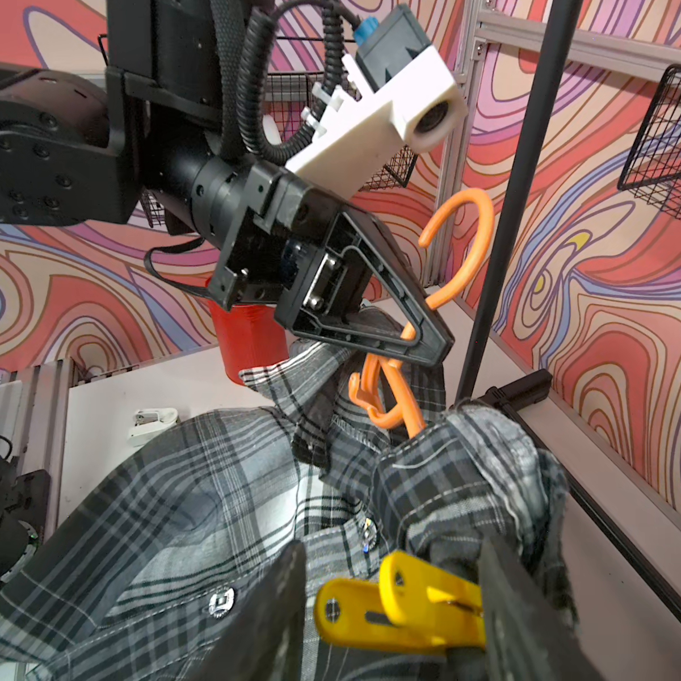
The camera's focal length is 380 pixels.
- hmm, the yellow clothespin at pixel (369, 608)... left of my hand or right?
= left
